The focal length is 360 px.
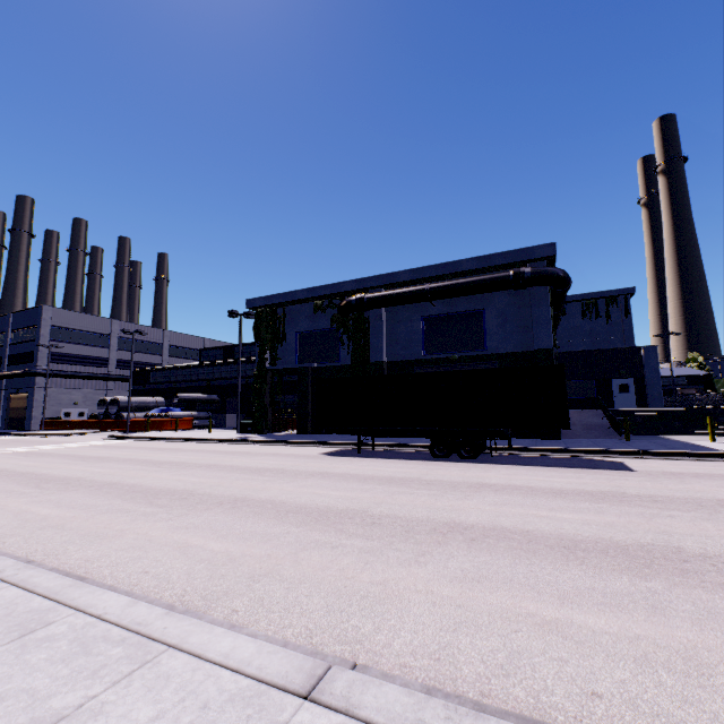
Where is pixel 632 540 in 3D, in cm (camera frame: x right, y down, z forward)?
(418, 275, 559)

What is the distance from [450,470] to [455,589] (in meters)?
8.21

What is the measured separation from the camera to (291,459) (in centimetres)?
1516

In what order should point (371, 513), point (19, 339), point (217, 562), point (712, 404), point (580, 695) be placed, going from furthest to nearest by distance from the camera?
point (19, 339) > point (712, 404) > point (371, 513) > point (217, 562) > point (580, 695)

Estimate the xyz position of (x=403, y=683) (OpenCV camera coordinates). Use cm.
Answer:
(30, 237, 266)

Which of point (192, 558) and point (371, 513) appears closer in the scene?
point (192, 558)

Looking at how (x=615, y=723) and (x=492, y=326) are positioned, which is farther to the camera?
(x=492, y=326)

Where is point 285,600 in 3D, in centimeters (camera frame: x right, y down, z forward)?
(-84, 263, 400)

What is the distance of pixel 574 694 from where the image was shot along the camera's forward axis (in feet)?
8.64

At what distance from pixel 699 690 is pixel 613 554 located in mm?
2644

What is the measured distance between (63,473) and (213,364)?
3242cm

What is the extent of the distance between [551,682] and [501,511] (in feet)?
15.4

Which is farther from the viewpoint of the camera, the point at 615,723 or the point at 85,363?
the point at 85,363

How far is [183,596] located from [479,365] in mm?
20400

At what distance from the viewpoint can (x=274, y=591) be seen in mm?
4199

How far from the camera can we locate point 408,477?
1084cm

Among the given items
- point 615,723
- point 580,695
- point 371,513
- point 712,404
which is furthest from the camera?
point 712,404

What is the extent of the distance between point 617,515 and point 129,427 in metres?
40.4

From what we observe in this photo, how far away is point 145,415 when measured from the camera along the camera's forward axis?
1565 inches

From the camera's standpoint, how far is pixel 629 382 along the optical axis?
29812 millimetres

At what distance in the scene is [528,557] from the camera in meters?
5.03

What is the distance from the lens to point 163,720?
215 centimetres

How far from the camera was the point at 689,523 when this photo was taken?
634cm
